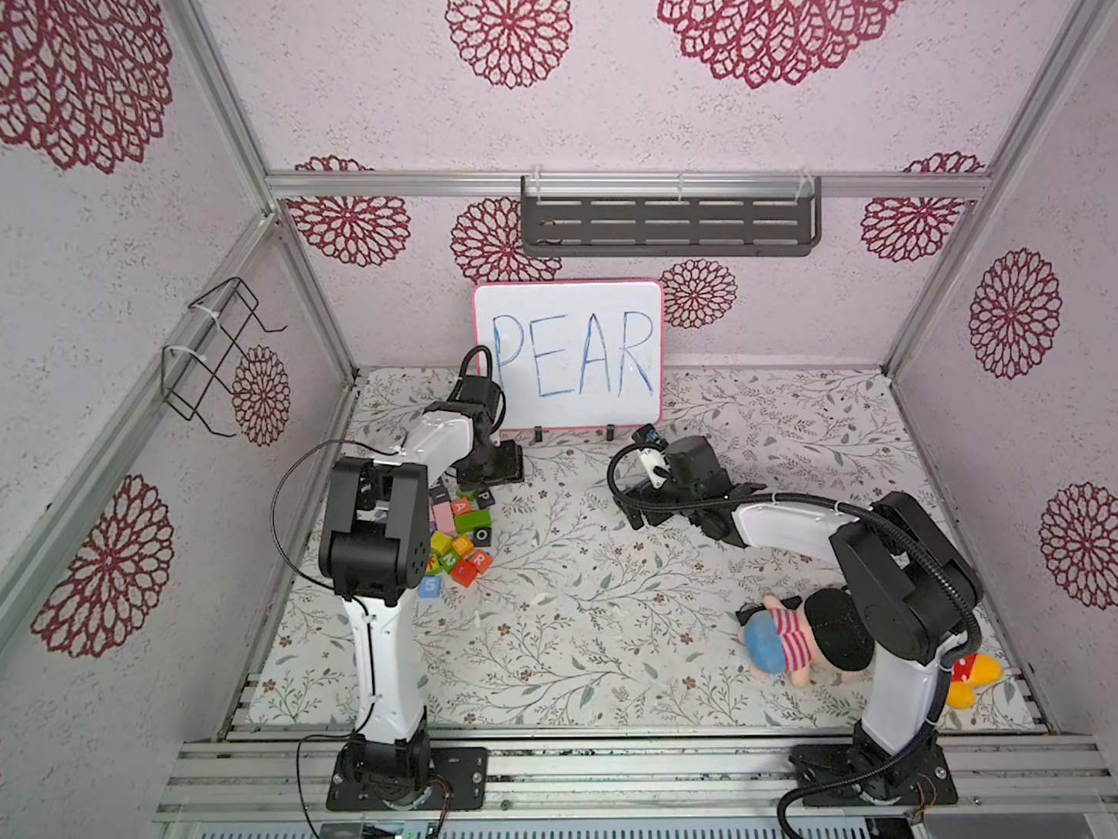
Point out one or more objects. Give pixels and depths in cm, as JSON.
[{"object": "striped plush doll", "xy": [816, 637], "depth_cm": 80.6}, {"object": "yellow plush toy red dress", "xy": [971, 672], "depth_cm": 79.4}, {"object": "long green block", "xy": [466, 523], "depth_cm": 99.5}, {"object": "pink framed whiteboard", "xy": [562, 356], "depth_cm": 107.0}]
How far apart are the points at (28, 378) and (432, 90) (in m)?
0.617
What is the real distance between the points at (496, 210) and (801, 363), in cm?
72.8
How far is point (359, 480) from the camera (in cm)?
57.4
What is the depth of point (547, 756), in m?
0.785
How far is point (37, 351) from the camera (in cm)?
58.7
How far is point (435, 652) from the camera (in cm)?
86.2
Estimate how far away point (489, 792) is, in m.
0.753
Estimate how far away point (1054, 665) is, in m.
0.858
